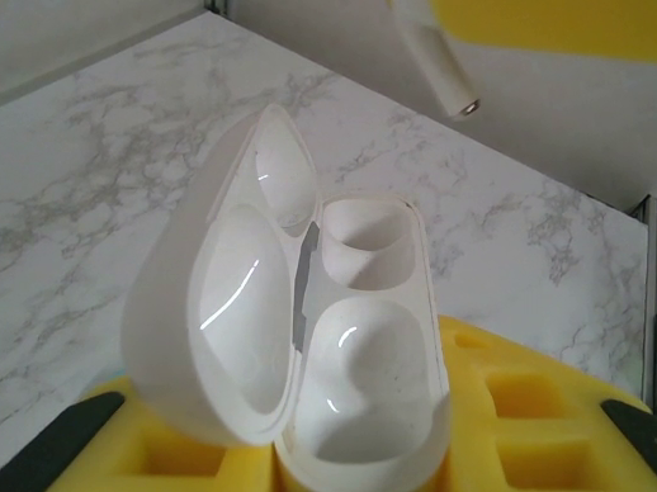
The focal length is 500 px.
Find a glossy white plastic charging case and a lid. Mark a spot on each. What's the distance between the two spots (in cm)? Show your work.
Glossy white plastic charging case: pixel (280, 320), depth ≈ 6.5 cm
Lid: pixel (213, 322), depth ≈ 5.2 cm
Difference in the image plane ≈ 0.6 cm
Depth difference = 6.5 - 5.2 = 1.3 cm
Straight-line distance = sqrt(difference in the image plane^2 + depth difference^2) = sqrt(0.6^2 + 1.3^2) = 1.4 cm
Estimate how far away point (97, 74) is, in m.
0.597
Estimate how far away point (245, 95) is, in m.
0.634
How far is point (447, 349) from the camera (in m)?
0.071
